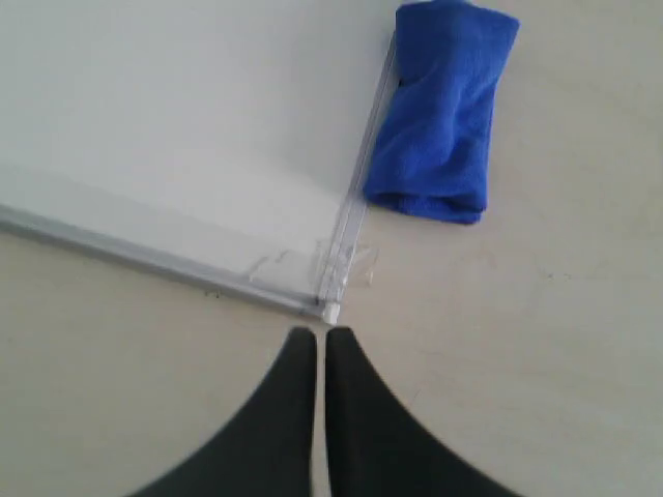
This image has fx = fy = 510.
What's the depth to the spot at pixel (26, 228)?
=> 307 mm.
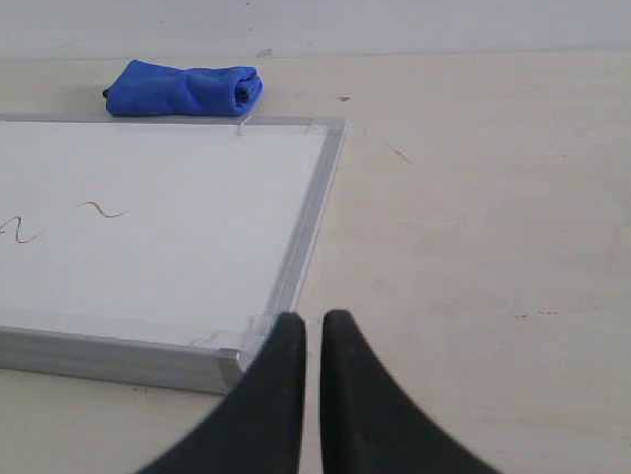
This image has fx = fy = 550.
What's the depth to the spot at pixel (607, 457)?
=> 269 mm.
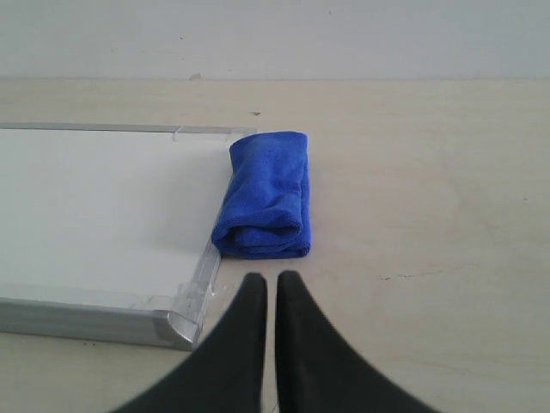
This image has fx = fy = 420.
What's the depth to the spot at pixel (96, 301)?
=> 336 mm.
